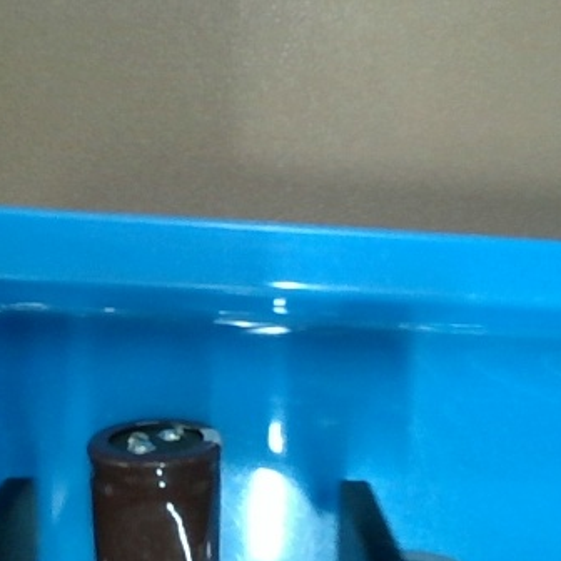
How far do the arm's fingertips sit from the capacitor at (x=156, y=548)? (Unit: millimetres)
29
